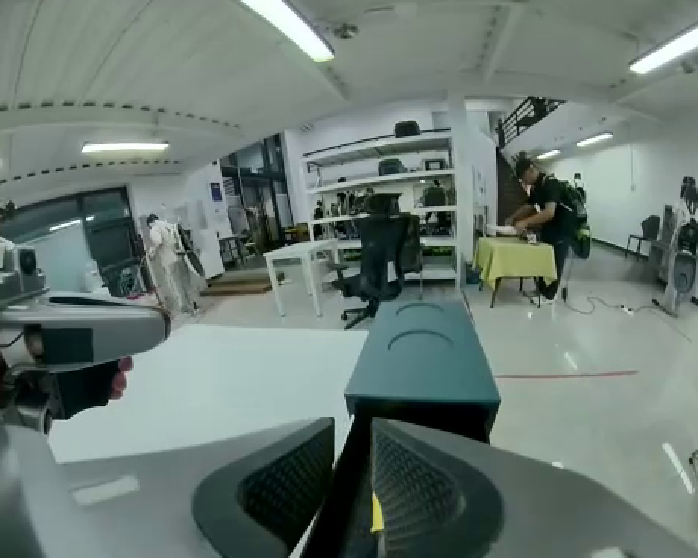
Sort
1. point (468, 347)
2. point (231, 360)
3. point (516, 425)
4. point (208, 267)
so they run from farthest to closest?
point (208, 267) → point (516, 425) → point (231, 360) → point (468, 347)

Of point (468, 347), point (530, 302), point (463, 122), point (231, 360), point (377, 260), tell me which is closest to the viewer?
point (468, 347)

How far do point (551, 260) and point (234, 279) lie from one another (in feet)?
16.253

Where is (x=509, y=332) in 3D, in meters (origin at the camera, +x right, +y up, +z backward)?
(1.341, -0.418, -1.637)

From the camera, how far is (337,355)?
0.381m

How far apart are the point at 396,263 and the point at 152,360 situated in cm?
166.9

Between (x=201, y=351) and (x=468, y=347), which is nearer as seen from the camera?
(x=468, y=347)

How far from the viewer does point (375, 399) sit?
19.1 centimetres

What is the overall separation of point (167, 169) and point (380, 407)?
5794 mm

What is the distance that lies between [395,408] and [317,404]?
0.431 ft

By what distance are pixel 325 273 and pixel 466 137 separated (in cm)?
275.9

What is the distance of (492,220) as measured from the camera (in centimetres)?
436.4

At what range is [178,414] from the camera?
0.276 metres

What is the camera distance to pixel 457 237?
108.40 inches

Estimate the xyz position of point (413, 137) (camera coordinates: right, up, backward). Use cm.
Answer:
(71.5, 163.4, -240.6)

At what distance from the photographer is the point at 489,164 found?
13.253 ft

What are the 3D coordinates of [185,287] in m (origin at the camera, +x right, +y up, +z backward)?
(-2.763, -0.073, -3.448)

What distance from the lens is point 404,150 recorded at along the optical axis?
2881 mm

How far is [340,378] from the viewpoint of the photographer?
32.1cm

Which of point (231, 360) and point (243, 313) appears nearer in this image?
point (231, 360)

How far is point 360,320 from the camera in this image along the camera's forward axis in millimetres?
2012

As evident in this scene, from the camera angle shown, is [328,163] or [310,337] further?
[328,163]

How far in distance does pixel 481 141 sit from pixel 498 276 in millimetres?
3623
